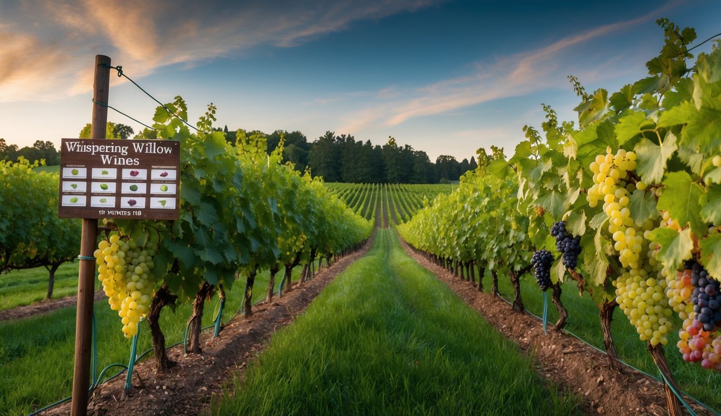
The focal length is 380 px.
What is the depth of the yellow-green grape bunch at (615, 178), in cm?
182.0
